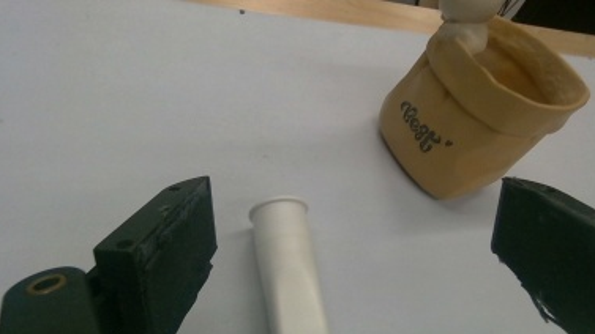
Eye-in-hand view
Can you estimate how wide the tan pouch actually is? Answer in a sentence. The breadth of the tan pouch is about 9.9 cm.
how far the beige knob at column 466, row 19 from the tan pouch at column 458, row 134
Answer in a sentence. Measured point to point, the beige knob and the tan pouch are 5.2 cm apart.
How far off is the beige knob from whoever took this picture? Answer in a sentence. In camera coordinates, the beige knob has a depth of 15.3 cm.
please estimate depth for the tan pouch
Answer in a sentence. The tan pouch is at a depth of 16.7 cm.
Give the depth of the white tube relative to the camera. Answer in a sentence. In camera coordinates, the white tube has a depth of 13.4 cm.
